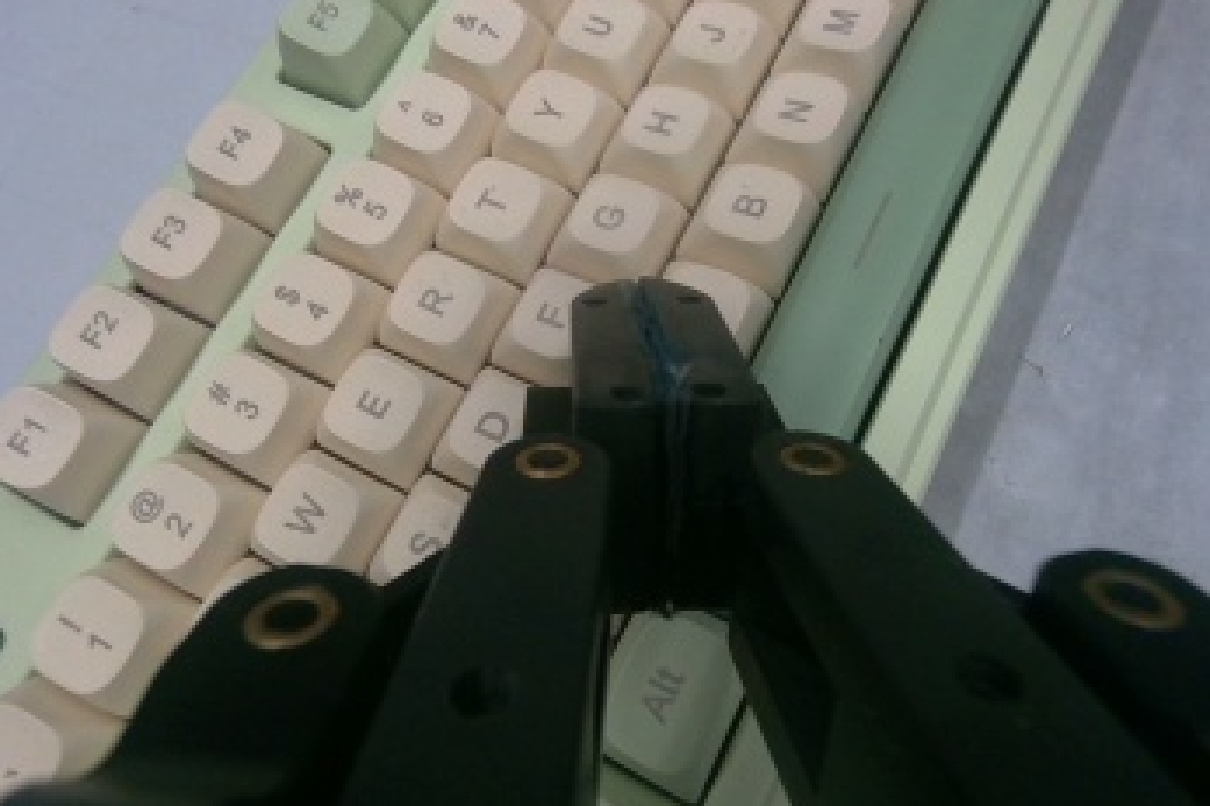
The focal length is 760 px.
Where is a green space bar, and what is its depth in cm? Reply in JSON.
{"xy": [838, 319], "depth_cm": 10.8}
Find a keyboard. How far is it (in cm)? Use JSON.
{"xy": [486, 141], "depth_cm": 13.0}
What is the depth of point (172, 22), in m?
0.20
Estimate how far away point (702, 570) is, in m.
0.09
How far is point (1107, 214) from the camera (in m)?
0.14
